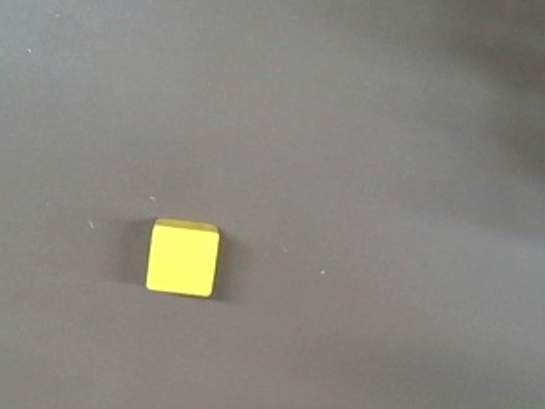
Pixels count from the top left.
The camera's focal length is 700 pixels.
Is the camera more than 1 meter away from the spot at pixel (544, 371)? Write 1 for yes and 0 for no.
0

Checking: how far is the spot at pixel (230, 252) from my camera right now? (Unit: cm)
Roughly 57.2 centimeters.

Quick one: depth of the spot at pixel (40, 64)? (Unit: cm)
Around 54.6 centimeters.

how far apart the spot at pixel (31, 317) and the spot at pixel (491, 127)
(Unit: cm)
Just about 40.5 centimeters.

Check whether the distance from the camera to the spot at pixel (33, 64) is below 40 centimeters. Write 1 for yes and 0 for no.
0

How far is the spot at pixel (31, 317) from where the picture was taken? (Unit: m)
It's 0.563 meters away.

